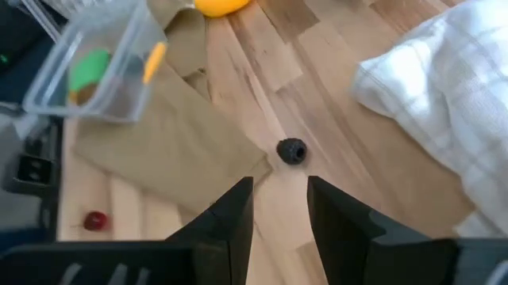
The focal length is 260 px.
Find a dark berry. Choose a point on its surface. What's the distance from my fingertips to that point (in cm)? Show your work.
Where the fingertips would meet: pixel (284, 187), depth ≈ 10.9 cm
Dark berry: pixel (291, 152), depth ≈ 21.0 cm
Ahead = object depth − fingertip depth = 21.0 − 10.9 = 10.1 cm
Right of the fingertips ≈ 1.6 cm
Down from the fingertips ≈ -1.1 cm
Straight-line distance = √(ahead² + right² + down²) = √(10.1² + 1.6² + (-1.1)²) = 10.3 cm
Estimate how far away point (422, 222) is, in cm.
17.3
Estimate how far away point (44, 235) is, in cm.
32.8
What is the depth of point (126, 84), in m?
0.30
